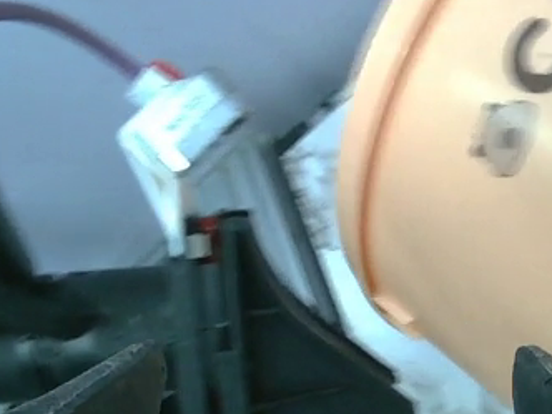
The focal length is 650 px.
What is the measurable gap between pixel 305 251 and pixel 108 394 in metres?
0.453

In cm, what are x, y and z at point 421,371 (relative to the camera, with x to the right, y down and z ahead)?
(10.6, 12.0, 45.9)

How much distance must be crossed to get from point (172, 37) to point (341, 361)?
0.347m

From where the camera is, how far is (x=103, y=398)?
4.68 inches

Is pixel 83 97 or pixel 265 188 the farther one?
pixel 265 188

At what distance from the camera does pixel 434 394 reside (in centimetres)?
44.6

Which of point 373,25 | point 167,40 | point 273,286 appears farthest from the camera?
point 373,25

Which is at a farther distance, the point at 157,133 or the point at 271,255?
the point at 271,255

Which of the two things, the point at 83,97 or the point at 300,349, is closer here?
the point at 300,349

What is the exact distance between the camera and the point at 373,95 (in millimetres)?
212

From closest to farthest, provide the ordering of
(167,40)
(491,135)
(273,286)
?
1. (491,135)
2. (273,286)
3. (167,40)

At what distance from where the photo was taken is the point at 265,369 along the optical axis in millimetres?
266

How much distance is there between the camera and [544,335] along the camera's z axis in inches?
6.81

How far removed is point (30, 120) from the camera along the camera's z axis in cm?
56.8

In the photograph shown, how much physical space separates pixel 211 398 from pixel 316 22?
0.385 m

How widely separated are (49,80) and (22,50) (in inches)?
1.31

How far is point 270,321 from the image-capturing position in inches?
10.44

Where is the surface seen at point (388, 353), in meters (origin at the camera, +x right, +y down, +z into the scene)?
(0.085, 0.111, 0.483)

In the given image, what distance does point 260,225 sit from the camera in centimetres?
61.9

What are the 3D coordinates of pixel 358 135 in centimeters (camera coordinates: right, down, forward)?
(2.8, -2.4, 21.9)

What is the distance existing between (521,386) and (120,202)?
58.6 centimetres

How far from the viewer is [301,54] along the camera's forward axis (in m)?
0.586

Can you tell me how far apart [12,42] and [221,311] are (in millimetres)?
337
